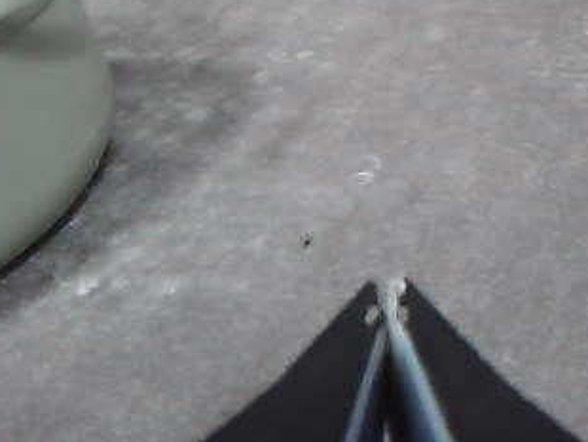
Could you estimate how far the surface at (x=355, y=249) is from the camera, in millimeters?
Somewhere near 336 mm.
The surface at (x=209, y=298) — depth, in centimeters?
It's 33.1 cm away.
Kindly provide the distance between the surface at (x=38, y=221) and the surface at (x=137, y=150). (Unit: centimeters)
Around 8.7 cm, point to point.
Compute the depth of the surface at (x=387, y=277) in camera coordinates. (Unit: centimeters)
I'd estimate 31.9 cm.
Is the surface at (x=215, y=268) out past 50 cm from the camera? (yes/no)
no
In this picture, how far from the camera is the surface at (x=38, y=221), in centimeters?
Approximately 35.0 cm.
